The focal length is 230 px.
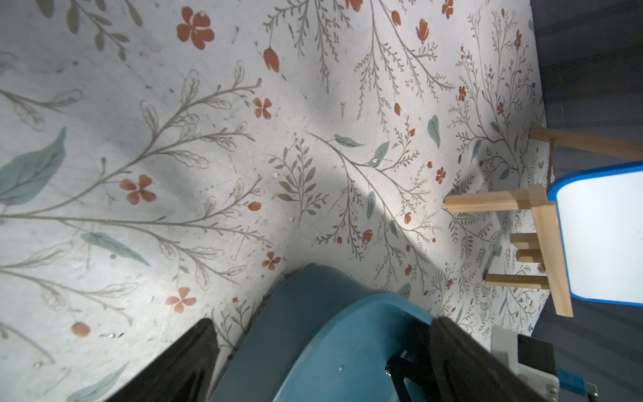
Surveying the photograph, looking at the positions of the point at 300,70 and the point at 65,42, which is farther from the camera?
the point at 300,70

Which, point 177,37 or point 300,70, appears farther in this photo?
point 300,70

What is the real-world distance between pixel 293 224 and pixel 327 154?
0.054m

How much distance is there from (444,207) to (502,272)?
0.239 m

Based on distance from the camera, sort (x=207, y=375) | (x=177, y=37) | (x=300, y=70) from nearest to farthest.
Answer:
1. (x=207, y=375)
2. (x=177, y=37)
3. (x=300, y=70)

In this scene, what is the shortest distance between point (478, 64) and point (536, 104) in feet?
0.590

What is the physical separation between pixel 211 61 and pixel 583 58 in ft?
1.583

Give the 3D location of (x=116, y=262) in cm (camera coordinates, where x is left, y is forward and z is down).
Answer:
(10.2, 11.2, 2.9)

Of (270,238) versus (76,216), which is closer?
(76,216)

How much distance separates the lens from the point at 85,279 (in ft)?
0.352

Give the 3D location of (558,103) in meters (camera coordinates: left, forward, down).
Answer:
(-0.392, 0.375, -0.151)

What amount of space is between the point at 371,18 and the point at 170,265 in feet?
0.659

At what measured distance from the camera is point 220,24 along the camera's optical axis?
11.7cm

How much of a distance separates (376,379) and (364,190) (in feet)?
0.644

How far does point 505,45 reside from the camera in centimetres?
26.4

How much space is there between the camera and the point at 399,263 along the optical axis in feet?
0.762

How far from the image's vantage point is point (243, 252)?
145mm

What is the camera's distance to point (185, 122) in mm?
117

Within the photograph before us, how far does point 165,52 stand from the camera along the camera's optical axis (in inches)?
4.24

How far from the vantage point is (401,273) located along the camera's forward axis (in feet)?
0.778

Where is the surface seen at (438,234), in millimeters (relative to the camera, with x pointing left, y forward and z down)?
(-135, 261, 36)

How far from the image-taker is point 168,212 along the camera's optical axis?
120mm

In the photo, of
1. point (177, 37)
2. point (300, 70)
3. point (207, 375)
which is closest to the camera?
point (207, 375)
